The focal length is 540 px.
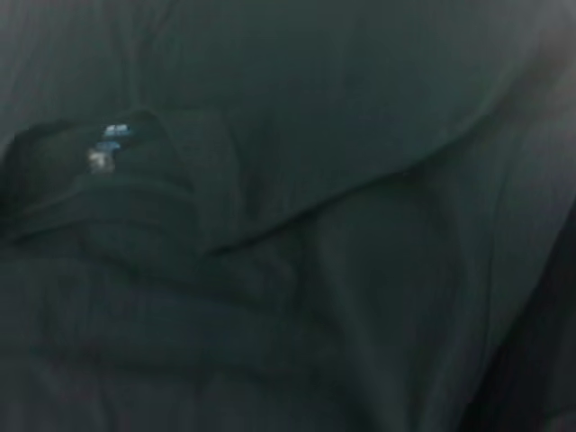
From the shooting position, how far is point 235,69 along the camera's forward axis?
1.137 ft

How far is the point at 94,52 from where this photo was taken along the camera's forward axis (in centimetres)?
40.1

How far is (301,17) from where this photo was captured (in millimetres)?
339

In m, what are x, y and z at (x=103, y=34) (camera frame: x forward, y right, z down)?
(0.405, -0.140, -0.134)

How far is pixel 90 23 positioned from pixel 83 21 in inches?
0.40

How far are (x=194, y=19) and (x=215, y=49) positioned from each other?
0.114 ft

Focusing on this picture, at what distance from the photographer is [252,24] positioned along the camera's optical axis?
35.3cm

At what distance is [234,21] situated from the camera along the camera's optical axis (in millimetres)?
360

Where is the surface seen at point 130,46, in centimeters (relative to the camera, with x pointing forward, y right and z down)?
(38.9, -11.6, -12.1)

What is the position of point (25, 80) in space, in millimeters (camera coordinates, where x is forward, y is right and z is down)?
(418, -203, -104)

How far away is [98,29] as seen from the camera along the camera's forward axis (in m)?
0.41

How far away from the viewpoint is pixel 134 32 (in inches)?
15.49

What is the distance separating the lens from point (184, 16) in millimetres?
380

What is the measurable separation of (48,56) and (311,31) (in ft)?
0.71

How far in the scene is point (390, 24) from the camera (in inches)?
12.45
